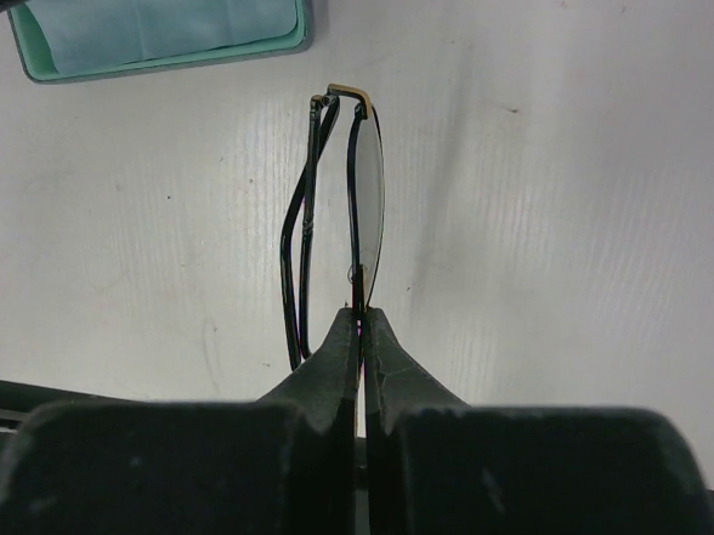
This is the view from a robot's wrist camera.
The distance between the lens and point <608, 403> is 0.270 meters.
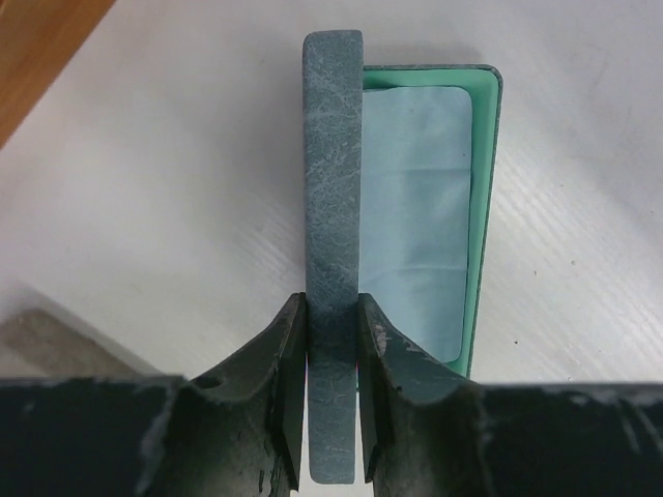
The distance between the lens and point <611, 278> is 0.218 meters.
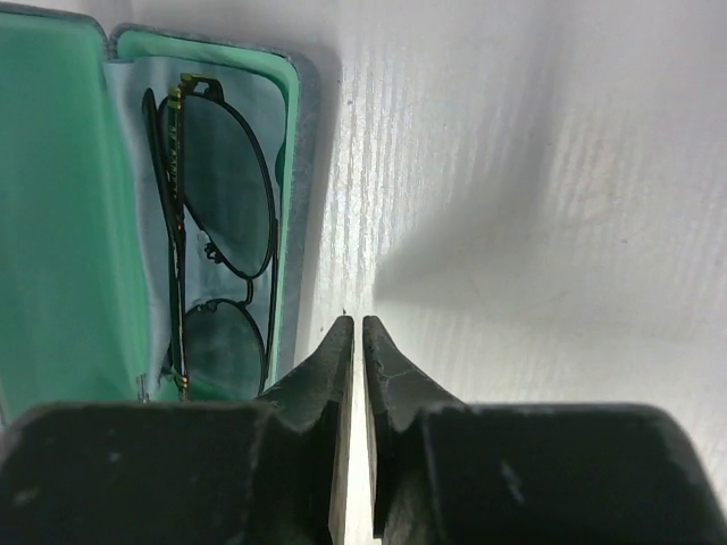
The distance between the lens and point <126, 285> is 0.164 meters.
